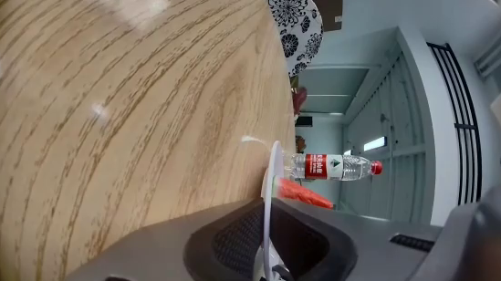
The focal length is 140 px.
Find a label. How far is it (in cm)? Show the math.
Position in the image: (320, 166)
Edges: (323, 154), (323, 178)
Span in pixels = 178 - 154 = 24 px
Actual span ≈ 5.4 cm
Depth = focal length × actual span / span in pixels = 140 × 5.4 / 24 = 31.5 cm
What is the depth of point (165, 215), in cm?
4.3
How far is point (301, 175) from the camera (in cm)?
31.1
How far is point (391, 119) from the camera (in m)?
2.21
